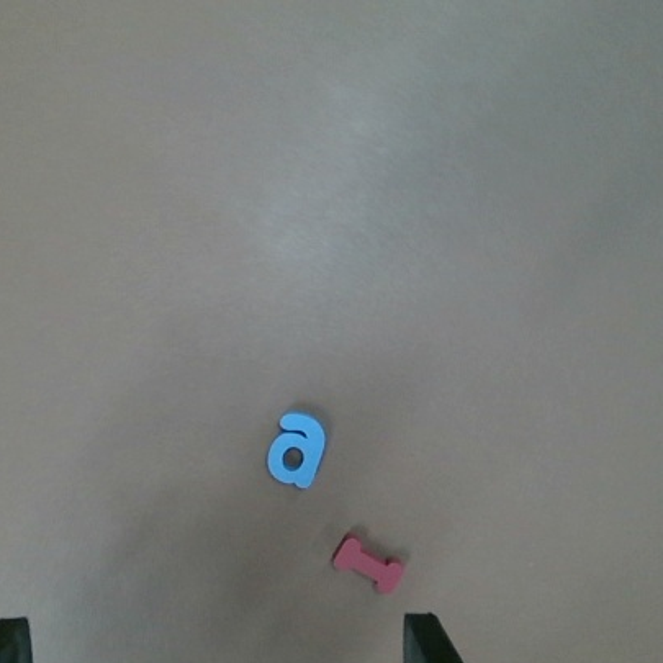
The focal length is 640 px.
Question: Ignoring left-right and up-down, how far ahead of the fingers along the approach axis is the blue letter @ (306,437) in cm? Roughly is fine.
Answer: Roughly 14 cm

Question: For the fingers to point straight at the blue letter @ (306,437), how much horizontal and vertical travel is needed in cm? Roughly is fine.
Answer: Right 3 cm, then up 2 cm

